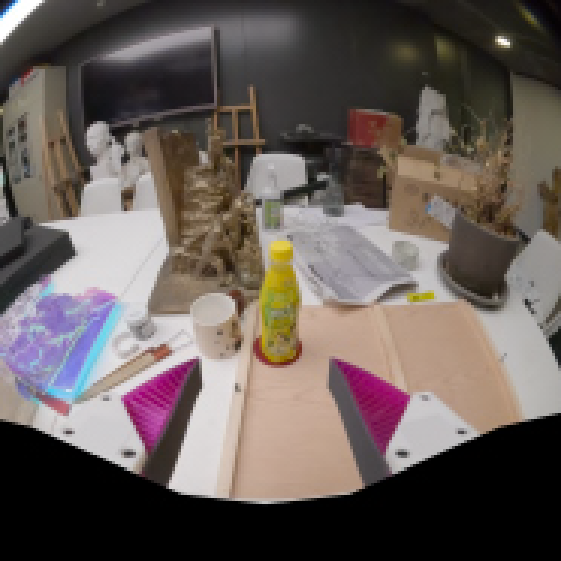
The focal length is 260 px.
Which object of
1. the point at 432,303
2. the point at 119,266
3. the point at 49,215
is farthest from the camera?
the point at 49,215

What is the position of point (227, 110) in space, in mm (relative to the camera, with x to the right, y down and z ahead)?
(-458, -1525, 1978)

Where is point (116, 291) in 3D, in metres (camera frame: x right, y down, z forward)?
(-0.450, 0.035, 0.625)

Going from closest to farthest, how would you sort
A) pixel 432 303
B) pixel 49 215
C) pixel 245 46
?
1. pixel 432 303
2. pixel 245 46
3. pixel 49 215

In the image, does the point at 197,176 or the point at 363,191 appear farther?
the point at 363,191

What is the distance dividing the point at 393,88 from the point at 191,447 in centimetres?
291.7

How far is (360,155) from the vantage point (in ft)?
6.377

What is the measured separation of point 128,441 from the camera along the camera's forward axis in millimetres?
69

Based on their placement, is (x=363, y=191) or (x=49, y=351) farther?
(x=363, y=191)

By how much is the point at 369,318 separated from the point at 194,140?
821mm

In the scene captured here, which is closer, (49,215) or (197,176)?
(197,176)

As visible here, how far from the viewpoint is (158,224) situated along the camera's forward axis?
96.5 centimetres

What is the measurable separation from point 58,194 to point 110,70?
4.502ft

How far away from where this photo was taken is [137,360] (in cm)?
44.5

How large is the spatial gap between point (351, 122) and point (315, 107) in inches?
15.65

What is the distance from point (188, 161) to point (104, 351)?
594mm

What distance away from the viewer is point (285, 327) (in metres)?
0.409

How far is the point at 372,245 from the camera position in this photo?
78.7cm

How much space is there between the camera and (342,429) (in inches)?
14.04

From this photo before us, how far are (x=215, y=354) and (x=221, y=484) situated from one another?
0.245 meters

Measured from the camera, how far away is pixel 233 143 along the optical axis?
7.014 feet

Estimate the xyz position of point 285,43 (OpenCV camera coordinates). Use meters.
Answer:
(0.082, -2.136, 1.652)

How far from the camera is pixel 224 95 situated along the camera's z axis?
75.91 inches
